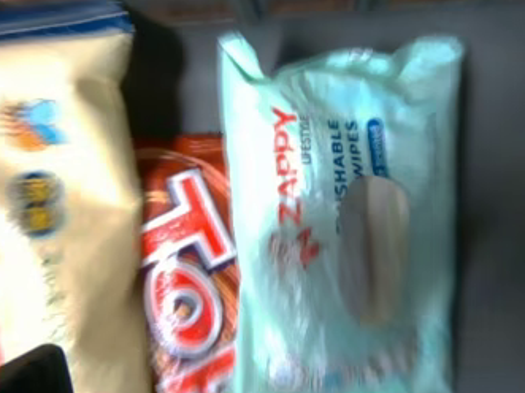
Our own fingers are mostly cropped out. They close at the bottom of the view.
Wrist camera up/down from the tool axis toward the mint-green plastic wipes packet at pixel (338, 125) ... up
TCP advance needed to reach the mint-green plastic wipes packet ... 7.2 cm
